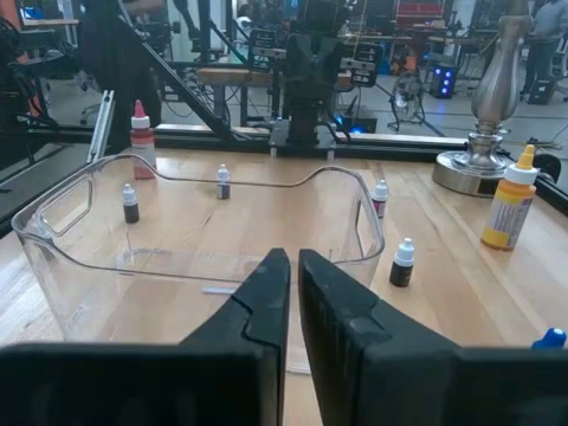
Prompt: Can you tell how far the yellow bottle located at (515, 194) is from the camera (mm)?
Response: around 408 mm

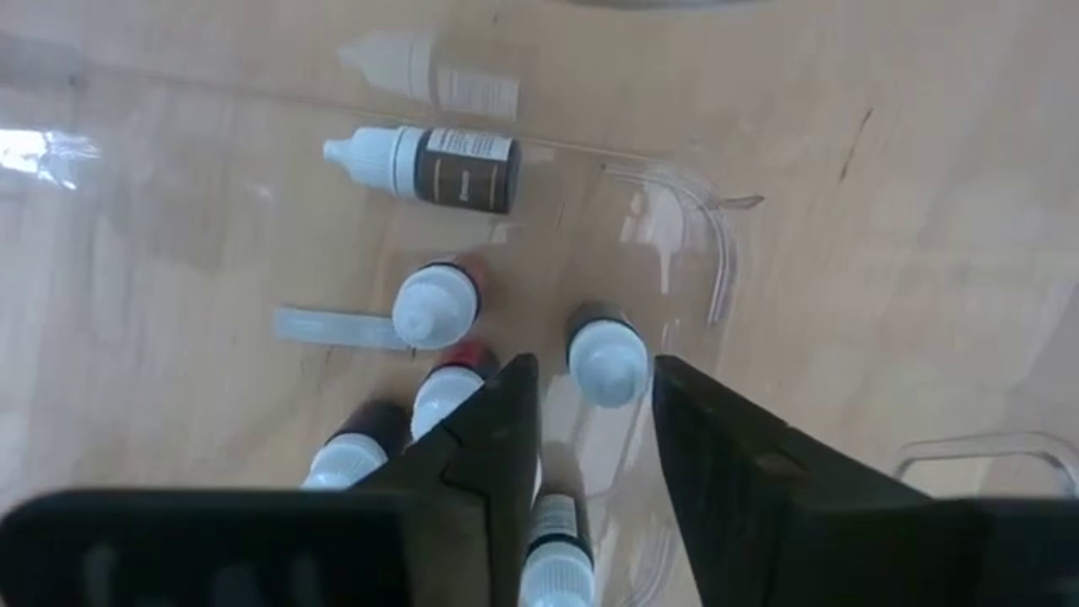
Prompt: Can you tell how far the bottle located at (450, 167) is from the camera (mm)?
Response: around 128 mm

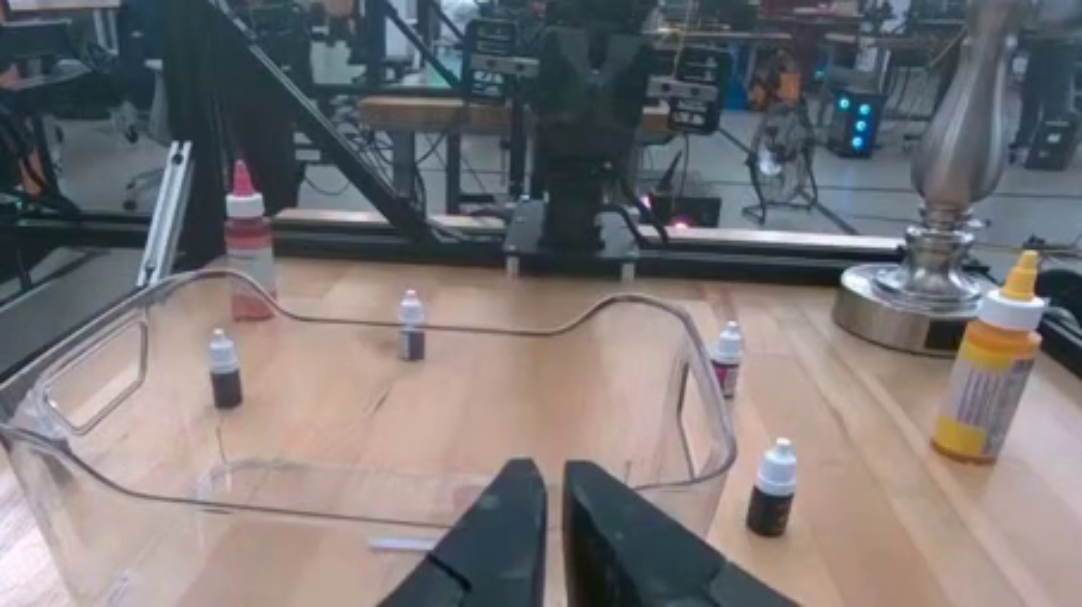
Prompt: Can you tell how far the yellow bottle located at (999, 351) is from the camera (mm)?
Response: around 408 mm

